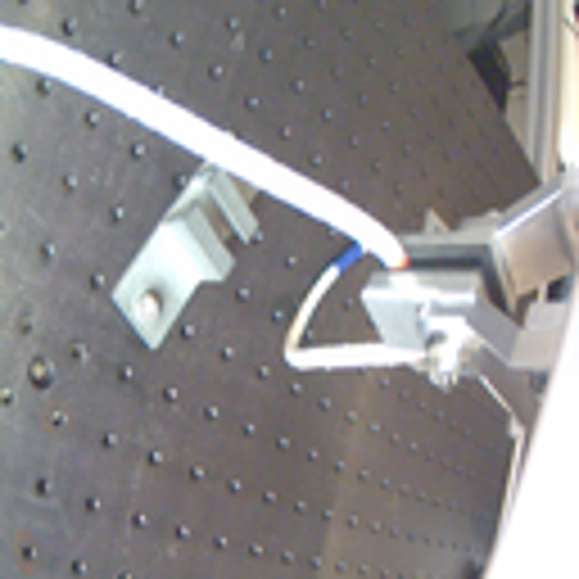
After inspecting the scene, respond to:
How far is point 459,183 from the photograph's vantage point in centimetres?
37.9

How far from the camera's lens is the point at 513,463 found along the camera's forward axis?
450 mm

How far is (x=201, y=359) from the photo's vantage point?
0.774 feet

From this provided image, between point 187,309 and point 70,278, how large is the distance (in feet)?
0.197

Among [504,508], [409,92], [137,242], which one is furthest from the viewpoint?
[504,508]

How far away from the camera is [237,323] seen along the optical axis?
250mm

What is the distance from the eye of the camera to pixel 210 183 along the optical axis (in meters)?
0.211

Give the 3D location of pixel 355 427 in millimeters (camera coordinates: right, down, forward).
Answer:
(46, 69, 305)

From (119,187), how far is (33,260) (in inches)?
1.85

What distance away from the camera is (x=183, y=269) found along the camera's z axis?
227 millimetres

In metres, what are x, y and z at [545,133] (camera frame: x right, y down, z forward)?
(0.351, -0.157, 0.568)

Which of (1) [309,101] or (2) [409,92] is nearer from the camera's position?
(1) [309,101]

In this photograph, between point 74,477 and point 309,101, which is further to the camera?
point 309,101

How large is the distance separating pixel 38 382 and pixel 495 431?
401 mm

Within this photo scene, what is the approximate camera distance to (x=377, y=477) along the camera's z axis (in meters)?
0.320

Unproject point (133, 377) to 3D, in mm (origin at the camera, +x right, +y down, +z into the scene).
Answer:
(-71, 31, 214)

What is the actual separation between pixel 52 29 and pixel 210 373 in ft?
0.483

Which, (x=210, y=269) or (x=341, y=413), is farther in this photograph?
(x=341, y=413)

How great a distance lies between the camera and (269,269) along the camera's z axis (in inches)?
10.29

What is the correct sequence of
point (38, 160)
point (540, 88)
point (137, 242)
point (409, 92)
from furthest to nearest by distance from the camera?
point (540, 88) > point (409, 92) > point (137, 242) > point (38, 160)

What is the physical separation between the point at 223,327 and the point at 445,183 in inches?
8.53

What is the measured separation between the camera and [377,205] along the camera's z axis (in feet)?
1.036

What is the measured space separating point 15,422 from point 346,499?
20.6 cm
